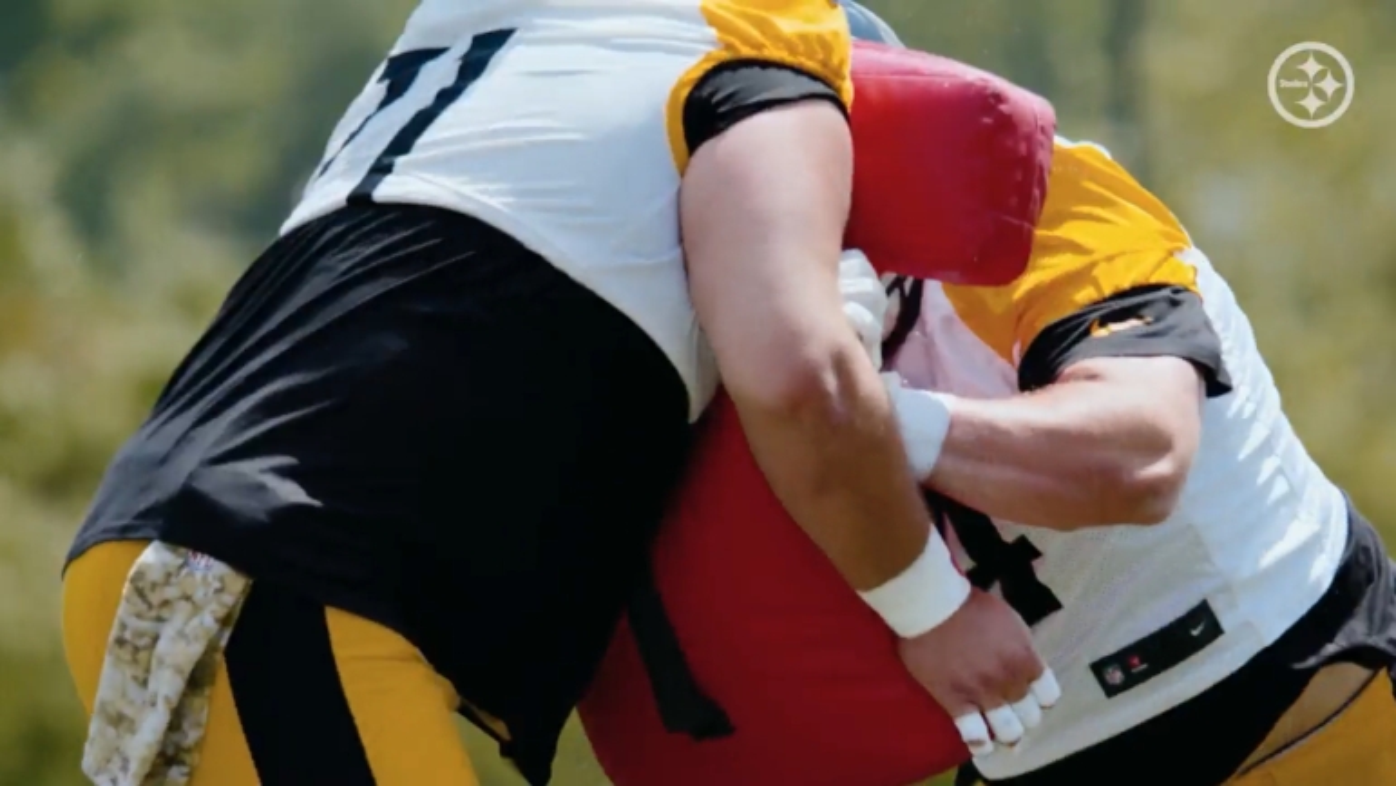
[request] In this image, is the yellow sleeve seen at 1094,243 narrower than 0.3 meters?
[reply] Yes
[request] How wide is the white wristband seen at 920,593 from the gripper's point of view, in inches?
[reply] 3.0 inches wide.
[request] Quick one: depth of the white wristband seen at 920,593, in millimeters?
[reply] 2350 millimeters.
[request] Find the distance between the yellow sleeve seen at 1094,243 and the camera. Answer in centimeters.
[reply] 260.5 centimeters.
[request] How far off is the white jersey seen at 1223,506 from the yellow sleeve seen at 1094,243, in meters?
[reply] Approximately 0.288 meters.
